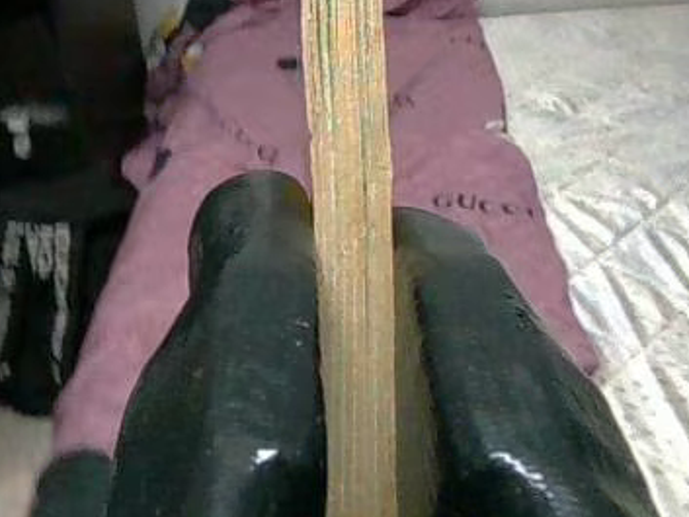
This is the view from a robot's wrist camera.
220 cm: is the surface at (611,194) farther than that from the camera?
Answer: Nope.
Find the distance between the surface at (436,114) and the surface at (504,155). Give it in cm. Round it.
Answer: approx 13 cm
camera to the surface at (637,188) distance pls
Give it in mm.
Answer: Close to 878 mm.
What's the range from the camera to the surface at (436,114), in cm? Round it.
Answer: Estimated at 98 cm.
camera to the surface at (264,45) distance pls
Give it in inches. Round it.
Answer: Close to 47 in.
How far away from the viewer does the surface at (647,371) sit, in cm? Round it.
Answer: 65 cm from the camera.
